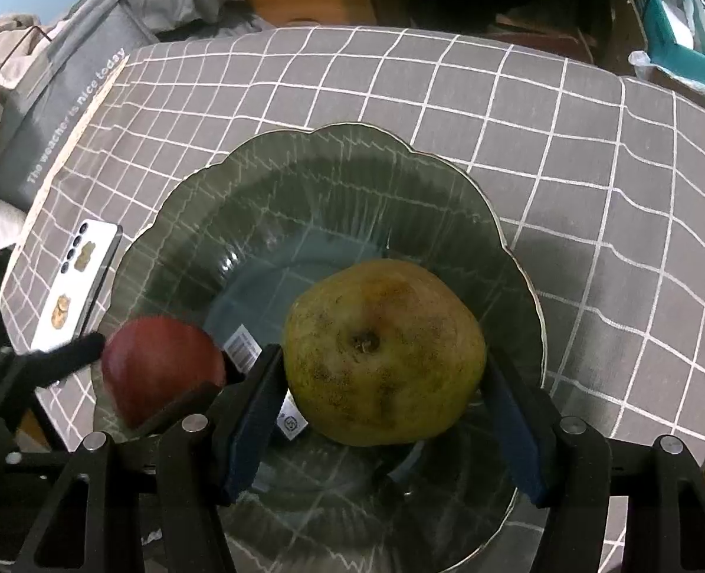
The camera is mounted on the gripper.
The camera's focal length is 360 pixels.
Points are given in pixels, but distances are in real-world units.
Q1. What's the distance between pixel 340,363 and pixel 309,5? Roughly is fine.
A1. 0.80 m.

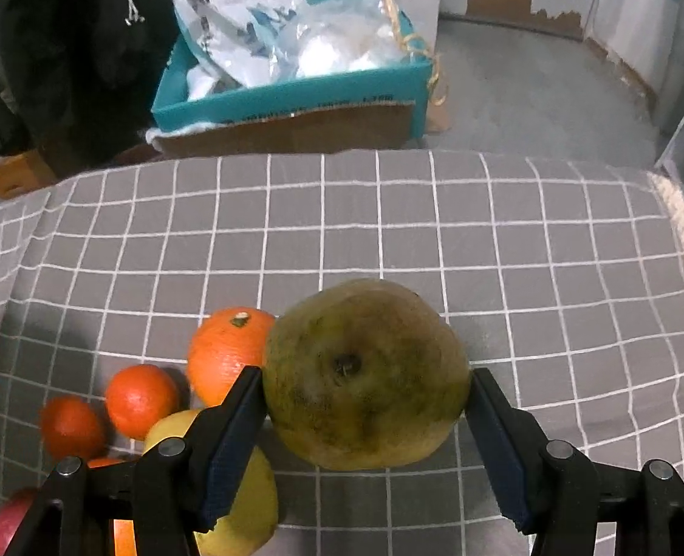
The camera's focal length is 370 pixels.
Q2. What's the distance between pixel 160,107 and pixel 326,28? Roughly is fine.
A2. 0.23 m.

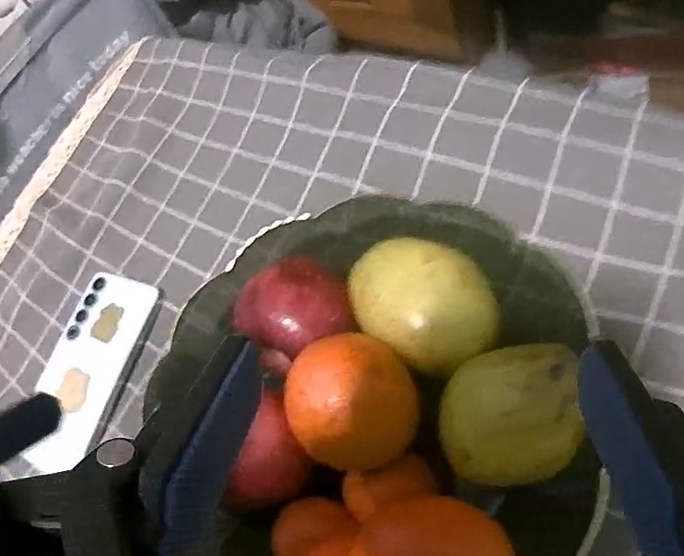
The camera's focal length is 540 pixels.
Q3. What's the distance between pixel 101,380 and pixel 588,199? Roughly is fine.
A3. 0.34 m.

